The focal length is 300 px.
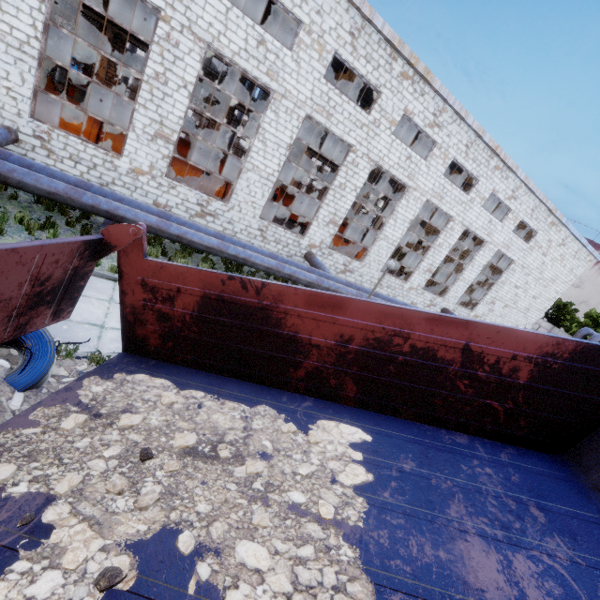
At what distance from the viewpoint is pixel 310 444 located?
2.97 meters

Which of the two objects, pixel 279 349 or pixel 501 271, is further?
pixel 501 271

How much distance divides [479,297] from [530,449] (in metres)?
26.4

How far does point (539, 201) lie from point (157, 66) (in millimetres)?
24838

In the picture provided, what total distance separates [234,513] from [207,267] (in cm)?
954

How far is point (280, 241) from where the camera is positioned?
16.2m

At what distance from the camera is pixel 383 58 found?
43.6 feet

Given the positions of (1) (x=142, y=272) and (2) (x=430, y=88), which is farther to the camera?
(2) (x=430, y=88)

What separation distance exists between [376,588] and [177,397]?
2.45 m

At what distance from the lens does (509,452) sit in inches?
131

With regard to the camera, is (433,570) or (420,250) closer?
(433,570)

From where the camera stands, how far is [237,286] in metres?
3.52

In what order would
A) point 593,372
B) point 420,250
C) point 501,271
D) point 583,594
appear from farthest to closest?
point 420,250 > point 501,271 > point 593,372 > point 583,594

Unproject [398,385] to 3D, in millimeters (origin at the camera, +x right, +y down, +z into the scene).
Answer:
(1149, 997, 3486)

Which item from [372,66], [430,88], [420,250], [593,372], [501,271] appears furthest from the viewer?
[420,250]

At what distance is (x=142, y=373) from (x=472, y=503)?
374 centimetres

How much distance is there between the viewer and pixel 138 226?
3.49 m

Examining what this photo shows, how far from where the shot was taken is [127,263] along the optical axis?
3709 mm

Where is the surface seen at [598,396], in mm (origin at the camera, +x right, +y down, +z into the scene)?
(3083, 992, 3098)

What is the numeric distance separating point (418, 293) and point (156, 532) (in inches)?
888

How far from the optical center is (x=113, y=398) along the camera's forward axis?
3191 mm

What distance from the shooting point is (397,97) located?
14391 millimetres

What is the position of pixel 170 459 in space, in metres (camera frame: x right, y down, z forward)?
(-1.12, 1.38, 2.59)
